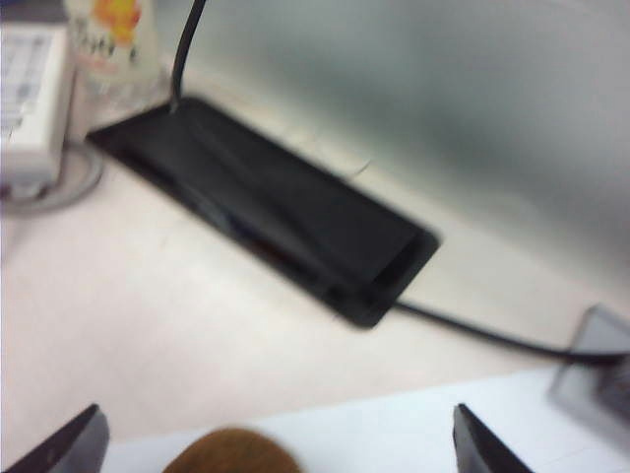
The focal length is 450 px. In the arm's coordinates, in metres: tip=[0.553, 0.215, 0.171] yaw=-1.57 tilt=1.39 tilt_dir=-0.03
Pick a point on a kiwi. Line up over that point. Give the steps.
Kiwi: pixel (232, 451)
Going straight down, the gripper lands: below the picture
Offset right in the picture ~ -0.010 m
Offset up in the picture ~ 0.023 m
Picture right, in the arm's axes = (cos(yaw), sin(yaw)) = (cos(-1.57), sin(-1.57)) = (0.001, -1.000)
Picture up, in the arm's axes = (-sin(yaw), cos(yaw)) = (1.000, 0.001)
Move = offset right * picture right + offset up * picture up = -0.010 * (0.001, -1.000) + 0.023 * (1.000, 0.001) = (0.023, 0.010) m
Target = tip + move = (0.553, 0.215) + (0.023, 0.010) = (0.576, 0.225) m
Length of the move = sqrt(0.023**2 + 0.010**2) = 0.025 m
Lined up before moving (within 0.02 m)? 0.025 >= 0.02, so no
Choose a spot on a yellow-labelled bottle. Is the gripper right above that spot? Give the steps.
Yellow-labelled bottle: pixel (113, 38)
Going straight down, the gripper lands: below the picture
Offset right in the picture ~ -0.148 m
Offset up in the picture ~ 0.301 m
Picture right, in the arm's axes = (cos(yaw), sin(yaw)) = (cos(-1.57), sin(-1.57)) = (0.001, -1.000)
Picture up, in the arm's axes = (-sin(yaw), cos(yaw)) = (1.000, 0.001)
Move = offset right * picture right + offset up * picture up = -0.148 * (0.001, -1.000) + 0.301 * (1.000, 0.001) = (0.301, 0.148) m
Target = tip + move = (0.553, 0.215) + (0.301, 0.148) = (0.854, 0.363) m
Length of the move = sqrt(0.301**2 + 0.148**2) = 0.335 m
Lined up (within 0.02 m)? 0.335 >= 0.02, so no
